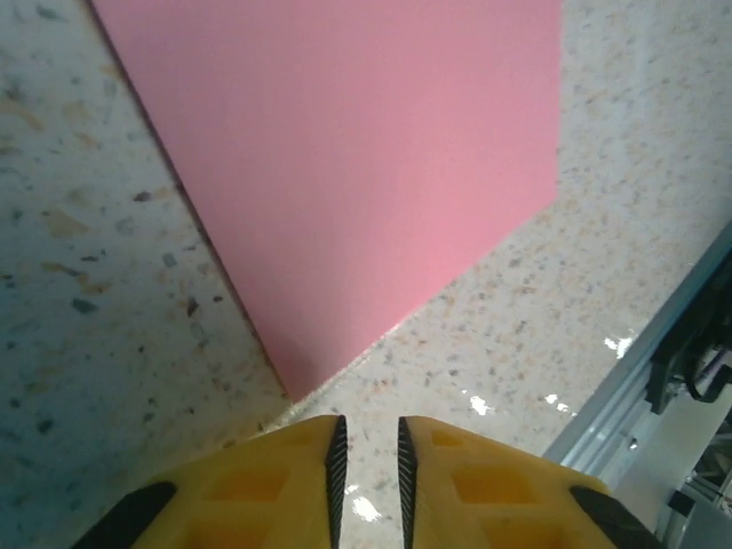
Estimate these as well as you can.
Prompt: Where along the depth axis is the spot at pixel [582, 40], counting from the camera?
Response: 11.7 cm.

Prompt: Of the spot at pixel [106, 191] and the paper seen at [366, 172], which one is farther from the camera?
Response: The paper seen at [366, 172].

Prompt: Guess how far the spot at pixel [228, 418] is from the lens.
Response: 8.5 cm.

Prompt: In terms of depth, which comes first from the camera: the spot at pixel [357, 316] or the spot at pixel [594, 124]?
Response: The spot at pixel [357, 316].

Prompt: Measure the straight-line distance from the spot at pixel [261, 446] to the paper seen at [366, 172].
Response: 5.3 cm.

